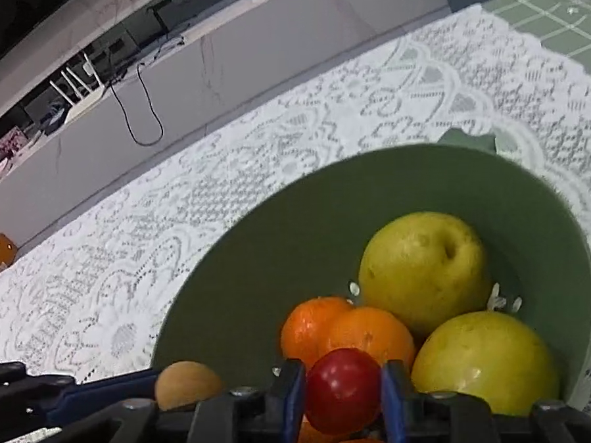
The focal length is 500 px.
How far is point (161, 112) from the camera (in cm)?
167.5
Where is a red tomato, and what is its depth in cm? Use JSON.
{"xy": [343, 386], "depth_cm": 13.5}
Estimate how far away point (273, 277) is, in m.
0.27
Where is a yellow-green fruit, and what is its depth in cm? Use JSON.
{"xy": [423, 267], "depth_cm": 21.6}
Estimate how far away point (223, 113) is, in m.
1.73
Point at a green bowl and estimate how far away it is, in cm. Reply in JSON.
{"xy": [299, 246], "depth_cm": 27.4}
